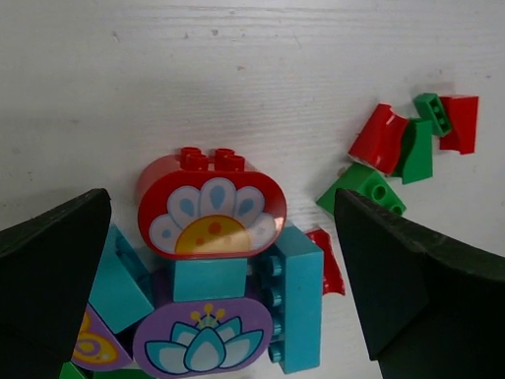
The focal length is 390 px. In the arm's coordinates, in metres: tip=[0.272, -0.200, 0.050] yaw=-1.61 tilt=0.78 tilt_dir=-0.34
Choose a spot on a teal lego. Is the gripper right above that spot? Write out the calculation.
Teal lego: at (288, 270)
Going straight down, the gripper lands at: (214, 192)
Error right in the image ≈ 0.035 m
Error up in the image ≈ -0.040 m
Image right, in the arm's axes = (cos(yaw), sin(yaw)) = (cos(-1.61), sin(-1.61)) = (-0.039, -0.999)
Image up, in the arm's axes = (-sin(yaw), cos(yaw)) = (0.999, -0.039)
Move = error right × image right + error up × image up = 0.035 × (-0.039, -0.999) + (-0.040) × (0.999, -0.039) = (-0.041, -0.033) m
New position = tip + move = (0.272, -0.200) + (-0.041, -0.033) = (0.231, -0.233) m
Distance to move = √((-0.041)² + (-0.033)²) = 0.053 m
Lined up (within 0.02 m)? 0.053 ≥ 0.02, so no
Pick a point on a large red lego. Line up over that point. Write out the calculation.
Large red lego: at (376, 147)
Going straight down, the gripper lands at: (214, 192)
Error right in the image ≈ 0.089 m
Error up in the image ≈ 0.012 m
Image right, in the arm's axes = (cos(yaw), sin(yaw)) = (cos(-1.61), sin(-1.61)) = (-0.039, -0.999)
Image up, in the arm's axes = (-sin(yaw), cos(yaw)) = (0.999, -0.039)
Move = error right × image right + error up × image up = 0.089 × (-0.039, -0.999) + 0.012 × (0.999, -0.039) = (0.009, -0.089) m
New position = tip + move = (0.272, -0.200) + (0.009, -0.089) = (0.281, -0.289) m
Distance to move = √(0.009² + (-0.089)²) = 0.089 m
Lined up before moving (within 0.02 m)? 0.089 ≥ 0.02, so no
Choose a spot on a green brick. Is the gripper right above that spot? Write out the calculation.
Green brick: at (413, 168)
Going straight down, the gripper lands at: (214, 192)
Error right in the image ≈ 0.111 m
Error up in the image ≈ 0.000 m
Image right, in the arm's axes = (cos(yaw), sin(yaw)) = (cos(-1.61), sin(-1.61)) = (-0.039, -0.999)
Image up, in the arm's axes = (-sin(yaw), cos(yaw)) = (0.999, -0.039)
Move = error right × image right + error up × image up = 0.111 × (-0.039, -0.999) + 0.000 × (0.999, -0.039) = (-0.004, -0.111) m
New position = tip + move = (0.272, -0.200) + (-0.004, -0.111) = (0.268, -0.311) m
Distance to move = √((-0.004)² + (-0.111)²) = 0.111 m
Lined up (within 0.02 m)? 0.111 ≥ 0.02, so no
